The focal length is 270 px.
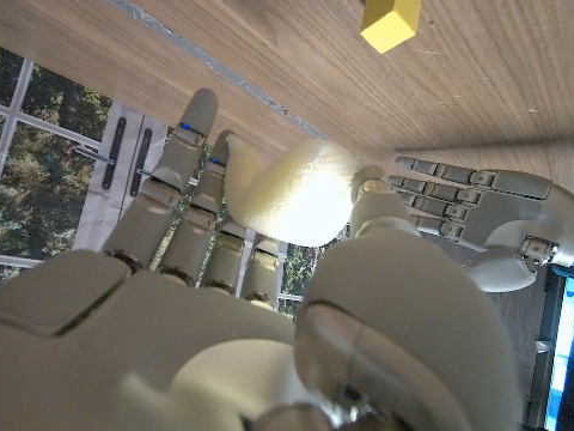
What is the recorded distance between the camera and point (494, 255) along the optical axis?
310mm

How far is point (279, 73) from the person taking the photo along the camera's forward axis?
29.1 cm

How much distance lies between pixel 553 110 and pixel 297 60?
0.24 m

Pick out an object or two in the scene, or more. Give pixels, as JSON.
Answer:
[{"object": "sponge", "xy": [289, 194]}]

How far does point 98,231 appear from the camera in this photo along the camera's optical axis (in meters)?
0.43

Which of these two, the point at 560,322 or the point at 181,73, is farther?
the point at 560,322

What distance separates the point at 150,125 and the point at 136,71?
0.525 ft

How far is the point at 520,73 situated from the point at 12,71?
0.61 m

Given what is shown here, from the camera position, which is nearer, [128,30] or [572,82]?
[572,82]

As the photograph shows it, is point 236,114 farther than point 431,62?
Yes

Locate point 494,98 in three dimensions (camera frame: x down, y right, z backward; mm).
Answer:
(-99, 189, -274)

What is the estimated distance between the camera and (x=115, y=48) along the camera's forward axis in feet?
0.98

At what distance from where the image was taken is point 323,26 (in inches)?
8.85

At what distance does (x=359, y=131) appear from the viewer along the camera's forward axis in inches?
14.98

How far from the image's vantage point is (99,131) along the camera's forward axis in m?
0.43

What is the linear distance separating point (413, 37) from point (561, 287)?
6.023ft

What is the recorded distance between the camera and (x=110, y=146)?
43.9 centimetres

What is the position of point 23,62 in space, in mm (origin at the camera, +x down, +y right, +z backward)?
(-212, -397, -361)
